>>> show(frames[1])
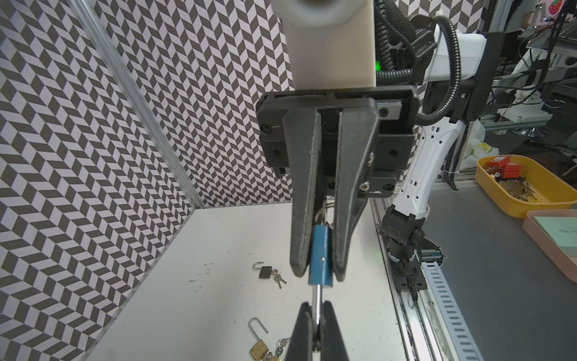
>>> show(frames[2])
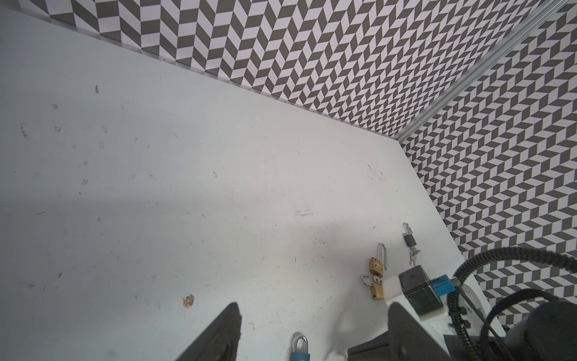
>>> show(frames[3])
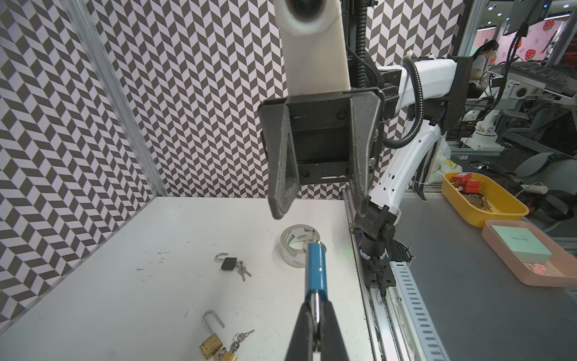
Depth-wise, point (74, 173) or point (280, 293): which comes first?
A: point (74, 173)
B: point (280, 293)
B
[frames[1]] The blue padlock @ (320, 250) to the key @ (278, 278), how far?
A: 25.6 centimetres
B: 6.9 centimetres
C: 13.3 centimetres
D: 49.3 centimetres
D
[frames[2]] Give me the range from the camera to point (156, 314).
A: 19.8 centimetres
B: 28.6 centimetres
A
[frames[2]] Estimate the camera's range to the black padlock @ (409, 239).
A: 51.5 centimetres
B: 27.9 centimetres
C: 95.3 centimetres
A
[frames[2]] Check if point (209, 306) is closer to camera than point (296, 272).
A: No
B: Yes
B
